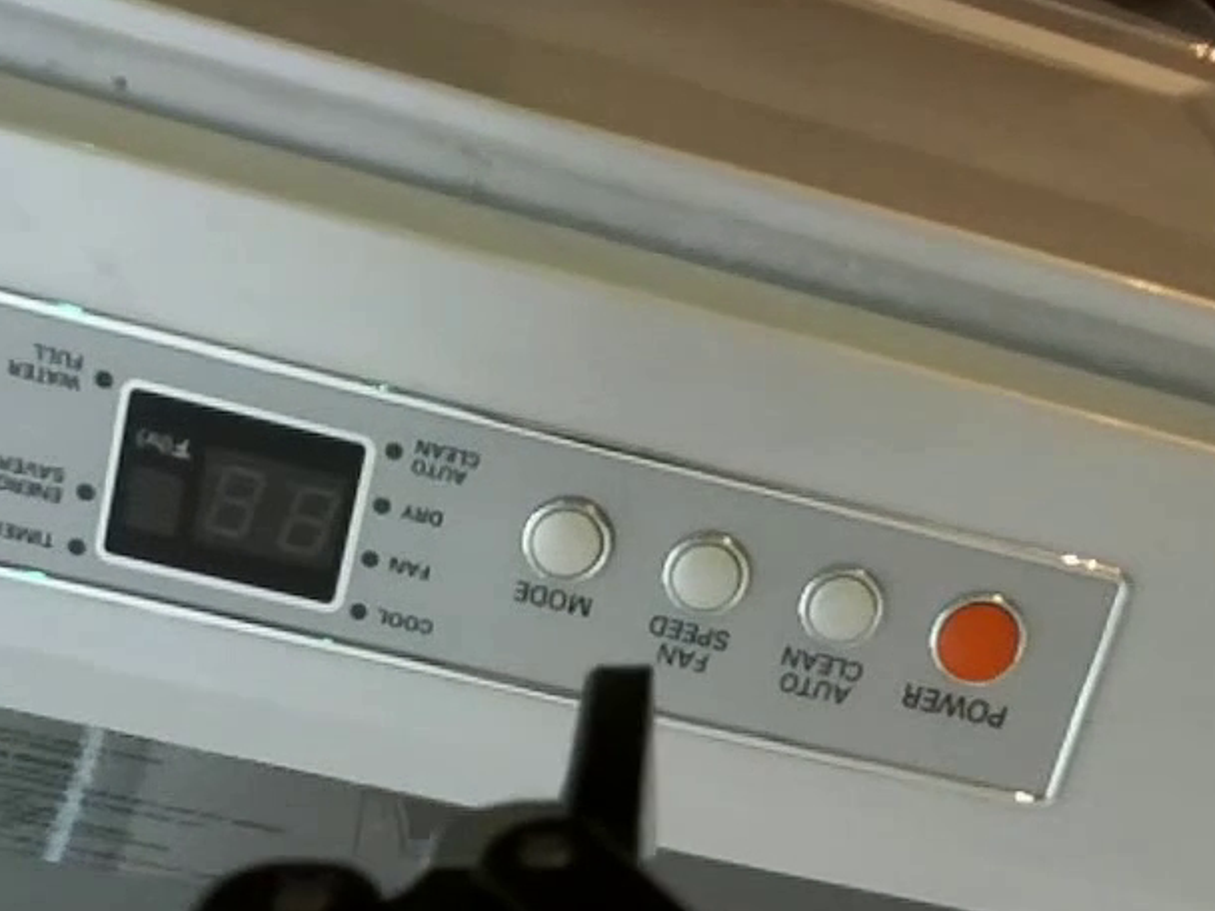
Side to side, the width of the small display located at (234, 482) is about 0.04 m.
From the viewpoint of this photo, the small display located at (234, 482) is 0.25 m away.
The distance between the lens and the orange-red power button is 0.27 m.
